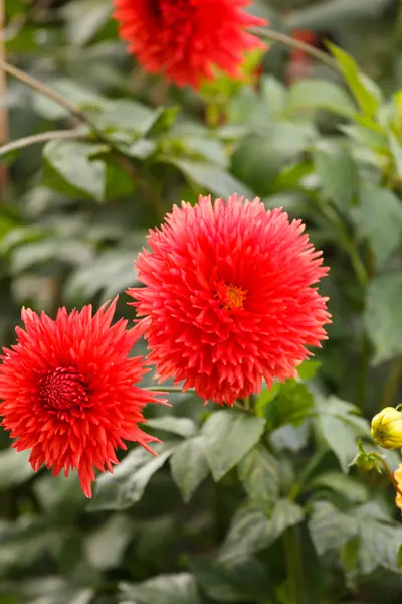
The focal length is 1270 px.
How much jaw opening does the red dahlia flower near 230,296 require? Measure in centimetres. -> 11.3
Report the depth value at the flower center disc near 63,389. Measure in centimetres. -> 70.3
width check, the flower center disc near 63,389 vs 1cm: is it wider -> yes
